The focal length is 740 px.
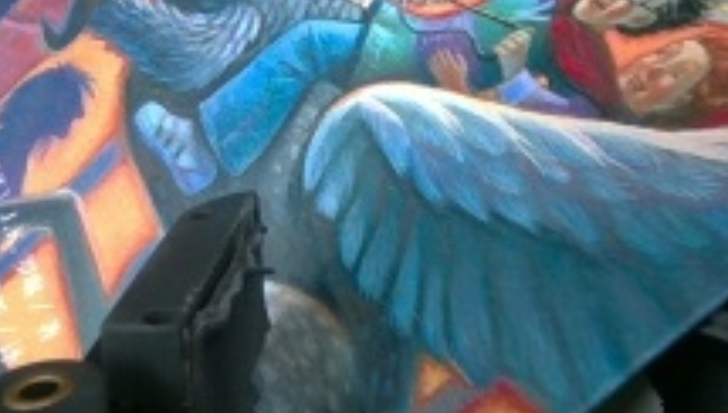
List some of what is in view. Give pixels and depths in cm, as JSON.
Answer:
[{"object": "illustrated paperback", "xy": [380, 93], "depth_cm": 11.8}]

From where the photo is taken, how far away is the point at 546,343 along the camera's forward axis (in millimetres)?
85

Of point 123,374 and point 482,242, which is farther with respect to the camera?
point 482,242

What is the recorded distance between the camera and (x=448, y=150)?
103 mm

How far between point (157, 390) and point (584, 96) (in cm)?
6.4

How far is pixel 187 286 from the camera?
0.076m

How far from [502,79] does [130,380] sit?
6.6 cm

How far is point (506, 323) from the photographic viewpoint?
0.088 meters

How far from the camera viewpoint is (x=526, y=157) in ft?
0.314

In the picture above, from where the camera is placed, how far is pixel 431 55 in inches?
4.66

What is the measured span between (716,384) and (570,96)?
0.040m

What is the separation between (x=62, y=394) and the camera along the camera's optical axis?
0.066m

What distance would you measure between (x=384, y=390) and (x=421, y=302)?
1.2 centimetres

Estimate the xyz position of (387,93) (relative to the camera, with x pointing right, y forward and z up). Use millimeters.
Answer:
(4, 117, 18)

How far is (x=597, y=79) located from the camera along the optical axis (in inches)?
3.78

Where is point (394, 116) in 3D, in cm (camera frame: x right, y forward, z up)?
(0.5, 11.3, 1.4)

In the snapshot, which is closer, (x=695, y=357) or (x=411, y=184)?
(x=695, y=357)
